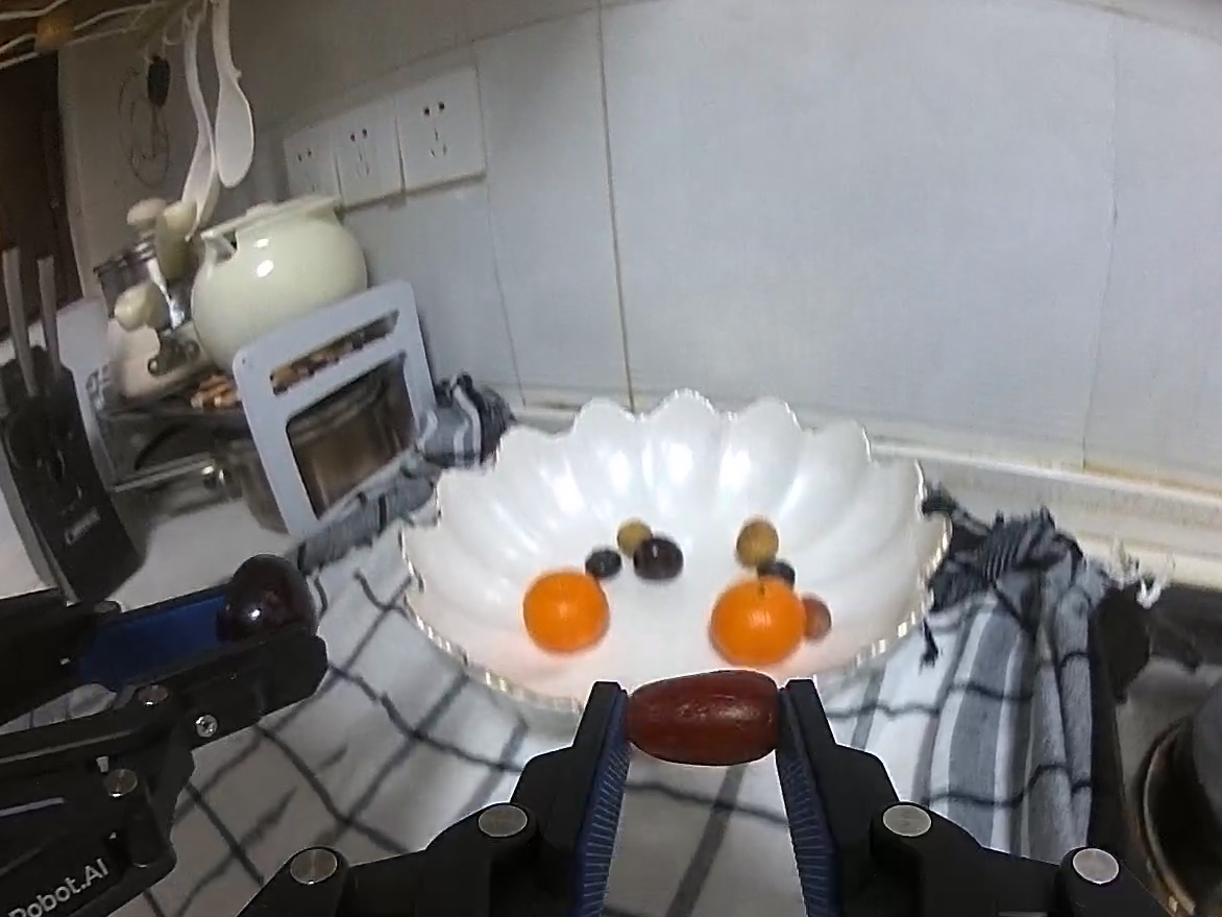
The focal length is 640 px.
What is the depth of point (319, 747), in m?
0.278
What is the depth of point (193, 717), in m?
0.093
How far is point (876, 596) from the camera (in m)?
0.328
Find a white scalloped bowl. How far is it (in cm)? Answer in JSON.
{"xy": [694, 469], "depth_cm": 43.8}
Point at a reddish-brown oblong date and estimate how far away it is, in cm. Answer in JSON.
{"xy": [724, 714], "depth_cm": 11.6}
